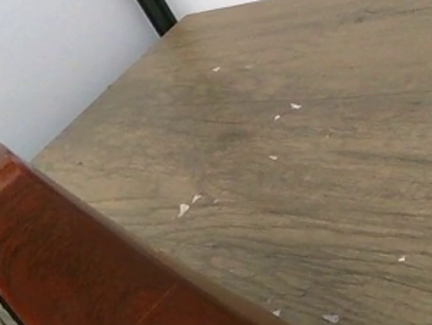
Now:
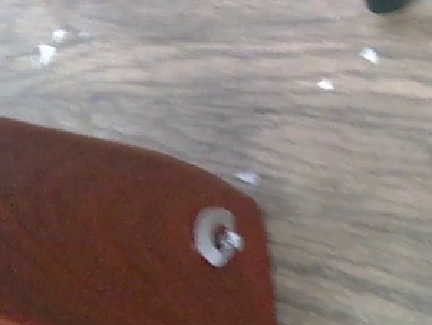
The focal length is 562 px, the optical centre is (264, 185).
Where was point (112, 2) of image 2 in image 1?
[243, 181]
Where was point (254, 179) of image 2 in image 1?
[336, 319]
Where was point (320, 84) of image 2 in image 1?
[398, 258]
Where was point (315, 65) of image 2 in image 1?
[395, 244]
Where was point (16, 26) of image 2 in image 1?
[162, 188]
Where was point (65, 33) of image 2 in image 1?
[201, 198]
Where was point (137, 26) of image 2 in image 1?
[259, 200]
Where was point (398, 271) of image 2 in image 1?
out of view
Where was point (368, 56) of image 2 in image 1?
out of view
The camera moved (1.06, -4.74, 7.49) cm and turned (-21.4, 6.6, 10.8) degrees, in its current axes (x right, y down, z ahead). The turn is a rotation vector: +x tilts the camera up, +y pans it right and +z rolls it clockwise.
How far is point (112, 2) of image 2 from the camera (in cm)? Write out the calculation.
Match in image 1: (243, 181)
Lens distortion: small
Without the rotation = (243, 181) rotated by (21.4, -6.6, -10.8) degrees = (152, -29)
Disparity in x = 152 - 112 = 40 px
Pixels from centre = 152 - 264 = -112 px
Depth = (focal length · move right - pixels from centre · move ahead) / disparity = (562 · 1.06 - (-112) · 7.49) / 40 = (595.72 - (-838.88)) / 40 = 1434.6 / 40 = 35.9 cm
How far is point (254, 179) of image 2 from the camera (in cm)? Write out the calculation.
Match in image 1: (336, 319)
Lens distortion: small
Without the rotation = (336, 319) rotated by (21.4, -6.6, -10.8) degrees = (273, 97)
Disparity in y = 97 - 179 = -82 px
Pixels from centre = 97 - 185 = -88 px
Depth = (focal length · move down - pixels from centre · move ahead) / disparity = (562 · (-4.74) - (-88) · 7.49) / (-82) = (-2663.88 - (-659.12)) / (-82) = -2004.76 / (-82) = 24.4 cm
